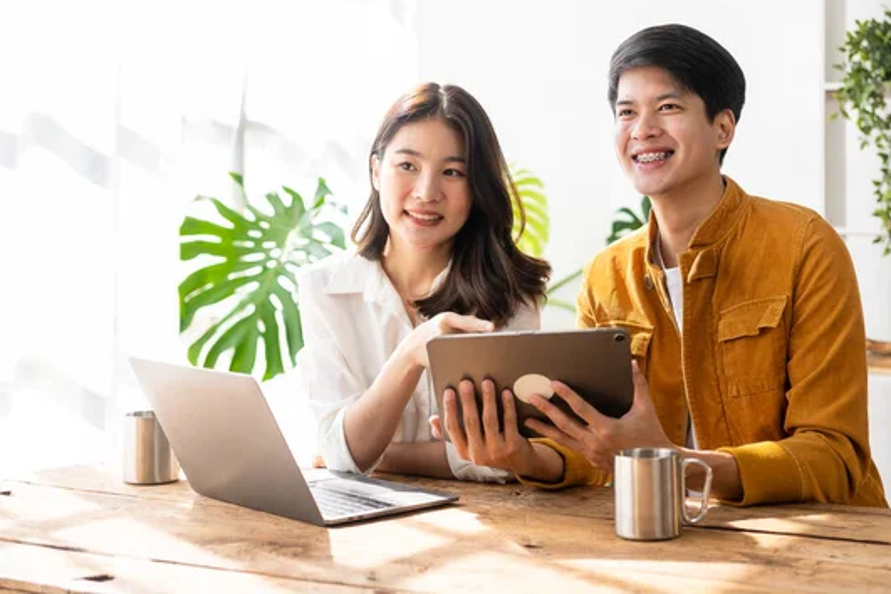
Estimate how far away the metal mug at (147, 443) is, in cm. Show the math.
Opposite edges: (150, 410), (150, 485)
Real span ≈ 12.6 cm
Span in pixels = 485 - 410 = 75 px
Focal length ≈ 1130 px
Depth = focal length × real span / span in pixels = 1130 × 12.6 / 75 = 189.8 cm
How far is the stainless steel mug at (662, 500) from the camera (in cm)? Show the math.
Opposite edges: (613, 494), (710, 494)
Real span ≈ 12.5 cm
Span in pixels = 710 - 613 = 97 px
Depth = focal length × real span / span in pixels = 1130 × 12.5 / 97 = 145.6 cm
